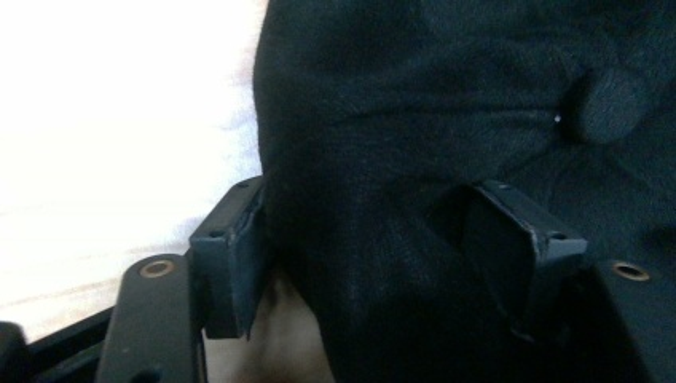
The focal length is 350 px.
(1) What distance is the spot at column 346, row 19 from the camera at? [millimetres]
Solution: It's 104 millimetres away.
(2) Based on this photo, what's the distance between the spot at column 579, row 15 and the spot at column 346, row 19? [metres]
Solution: Just about 0.10 metres.
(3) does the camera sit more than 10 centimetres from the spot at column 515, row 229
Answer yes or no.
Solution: No
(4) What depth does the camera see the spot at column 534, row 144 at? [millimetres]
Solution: Estimated at 122 millimetres.
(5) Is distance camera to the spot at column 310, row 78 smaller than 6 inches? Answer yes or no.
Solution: Yes
